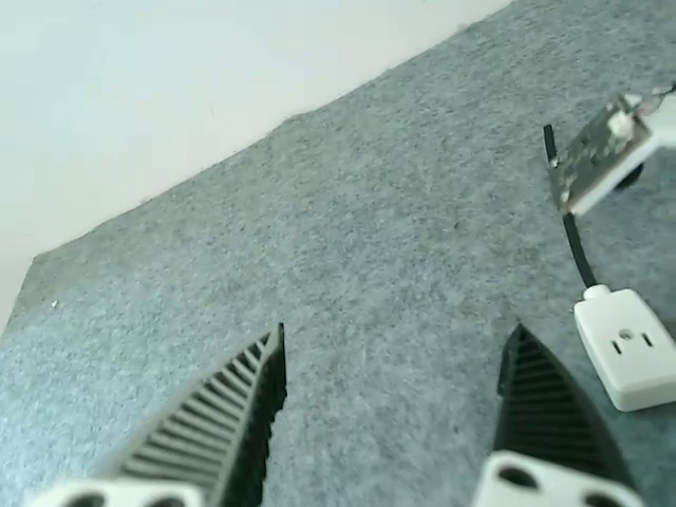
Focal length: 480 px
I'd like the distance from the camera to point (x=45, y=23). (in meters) 0.435 m
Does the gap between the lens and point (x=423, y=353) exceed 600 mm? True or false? false
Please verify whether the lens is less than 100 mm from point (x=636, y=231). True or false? false
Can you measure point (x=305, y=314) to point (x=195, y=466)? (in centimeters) 21.6 cm
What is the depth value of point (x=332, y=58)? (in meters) 0.457 m
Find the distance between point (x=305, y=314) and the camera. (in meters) 0.296 m
